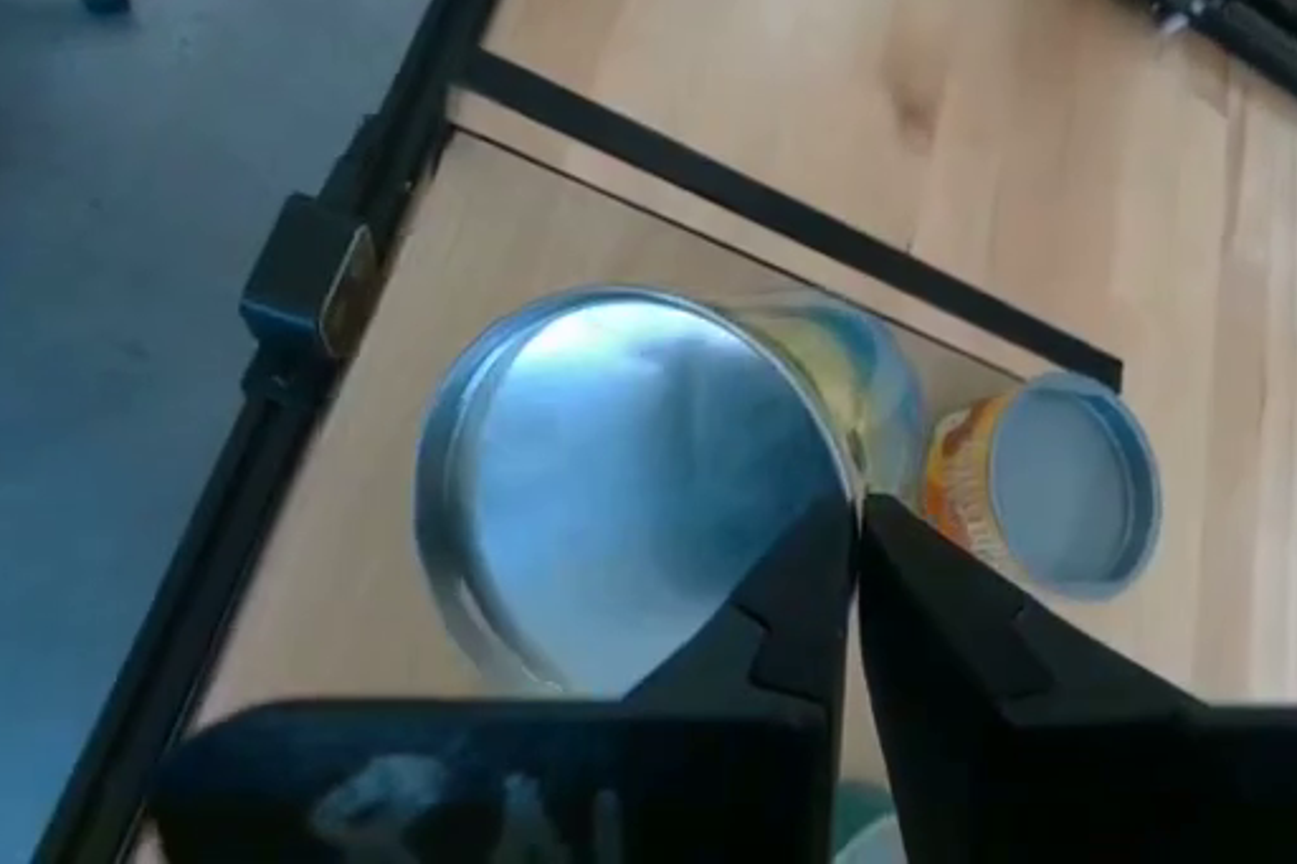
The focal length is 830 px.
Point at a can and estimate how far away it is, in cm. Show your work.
Location: (1044, 470)
Edges: (936, 436), (1160, 517)
Size in pixels = √((1160 − 936)² + (517 − 436)²) = 238 px
Physical size ≈ 7.0 cm
Distance = focal length × physical size ÷ size in pixels = 830 × 7.0 ÷ 238 = 24.4 cm
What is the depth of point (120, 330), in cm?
89.6
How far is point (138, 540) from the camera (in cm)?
85.9
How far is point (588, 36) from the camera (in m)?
0.398
